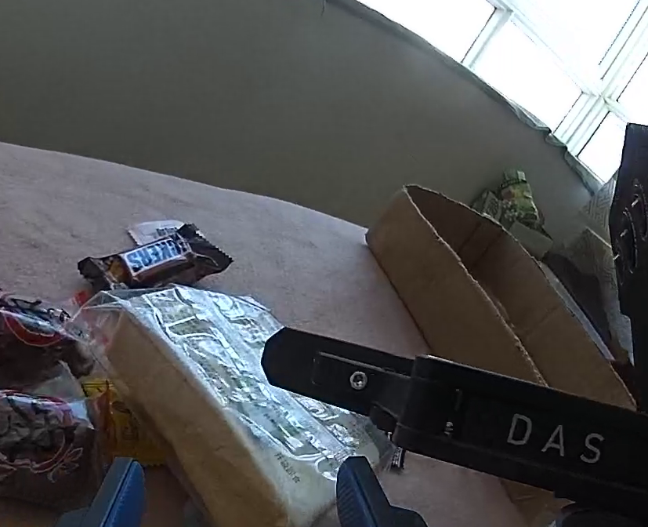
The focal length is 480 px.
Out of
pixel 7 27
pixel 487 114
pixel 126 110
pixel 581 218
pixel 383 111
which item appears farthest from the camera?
pixel 581 218

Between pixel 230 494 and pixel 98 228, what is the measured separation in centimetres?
18.6

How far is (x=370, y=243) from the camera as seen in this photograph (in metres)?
0.410

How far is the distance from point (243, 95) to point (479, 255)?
1.447 feet

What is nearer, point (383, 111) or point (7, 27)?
point (7, 27)

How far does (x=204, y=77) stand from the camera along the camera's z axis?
67.7cm

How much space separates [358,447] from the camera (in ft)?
0.564

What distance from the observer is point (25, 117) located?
59.3cm

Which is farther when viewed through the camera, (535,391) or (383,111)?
(383,111)

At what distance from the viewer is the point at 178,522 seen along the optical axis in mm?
153

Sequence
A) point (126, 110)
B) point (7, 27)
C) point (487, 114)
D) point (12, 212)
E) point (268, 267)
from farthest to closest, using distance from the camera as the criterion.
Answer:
1. point (487, 114)
2. point (126, 110)
3. point (7, 27)
4. point (268, 267)
5. point (12, 212)

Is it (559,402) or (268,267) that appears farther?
(268,267)

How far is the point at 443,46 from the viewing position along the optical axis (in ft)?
5.308

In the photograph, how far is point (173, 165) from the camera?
0.750m

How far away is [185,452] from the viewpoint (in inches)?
5.67

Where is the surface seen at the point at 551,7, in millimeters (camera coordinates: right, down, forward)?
(931, -1039, 1576)

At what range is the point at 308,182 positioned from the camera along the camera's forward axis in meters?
0.875

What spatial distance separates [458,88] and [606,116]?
160.4cm

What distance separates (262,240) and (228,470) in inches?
8.49

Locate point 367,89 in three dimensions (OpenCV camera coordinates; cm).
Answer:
(8.1, -29.8, 79.2)

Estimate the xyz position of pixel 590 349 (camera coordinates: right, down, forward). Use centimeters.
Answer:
(24.6, 6.6, 38.8)

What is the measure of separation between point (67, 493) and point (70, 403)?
0.031 metres

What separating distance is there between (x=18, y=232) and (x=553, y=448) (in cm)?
25.7
